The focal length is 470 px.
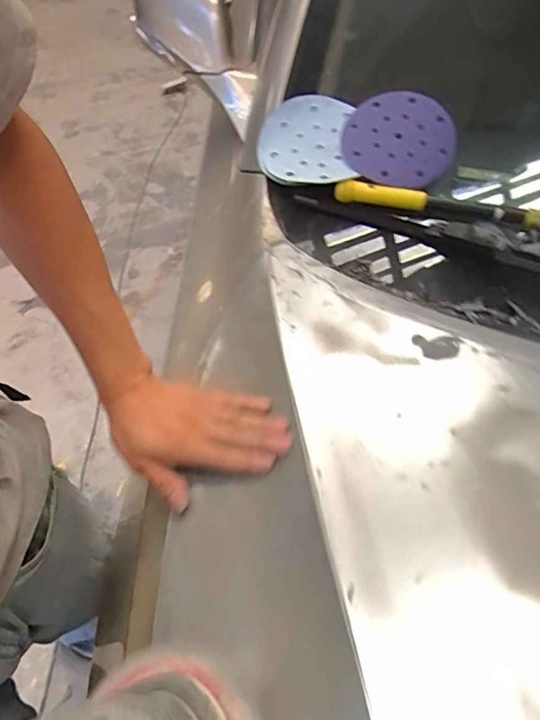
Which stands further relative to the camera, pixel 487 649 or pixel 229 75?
pixel 229 75

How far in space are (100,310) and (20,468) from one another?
16.5 cm

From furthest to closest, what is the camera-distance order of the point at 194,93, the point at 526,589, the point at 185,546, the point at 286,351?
1. the point at 194,93
2. the point at 286,351
3. the point at 185,546
4. the point at 526,589

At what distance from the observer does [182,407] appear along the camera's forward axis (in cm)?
45.8

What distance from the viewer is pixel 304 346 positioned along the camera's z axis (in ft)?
1.59

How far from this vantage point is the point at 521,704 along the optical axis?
0.30m

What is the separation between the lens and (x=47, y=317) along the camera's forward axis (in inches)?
67.66

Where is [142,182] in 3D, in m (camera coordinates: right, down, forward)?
(-0.575, -0.803, 2.145)

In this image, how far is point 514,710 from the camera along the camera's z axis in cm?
30.2

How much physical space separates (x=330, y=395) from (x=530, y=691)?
9.97 inches

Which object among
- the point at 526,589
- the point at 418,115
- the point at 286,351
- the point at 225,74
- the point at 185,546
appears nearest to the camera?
the point at 526,589

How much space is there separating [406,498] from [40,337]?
1601mm

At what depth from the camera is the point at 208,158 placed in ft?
2.66

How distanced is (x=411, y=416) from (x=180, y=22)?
0.71m

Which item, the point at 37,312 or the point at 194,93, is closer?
the point at 37,312

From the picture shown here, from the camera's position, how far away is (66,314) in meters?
0.43

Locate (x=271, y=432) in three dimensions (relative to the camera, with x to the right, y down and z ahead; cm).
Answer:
(0.2, 6.7, 43.7)

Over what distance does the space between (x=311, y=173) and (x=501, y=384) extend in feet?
1.14

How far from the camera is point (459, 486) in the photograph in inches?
15.51

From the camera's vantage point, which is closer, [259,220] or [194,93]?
[259,220]

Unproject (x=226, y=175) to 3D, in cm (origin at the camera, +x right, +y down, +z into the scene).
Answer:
(-7.1, -30.0, 77.0)

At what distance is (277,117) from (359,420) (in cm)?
43.7

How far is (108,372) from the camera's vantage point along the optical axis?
1.438ft
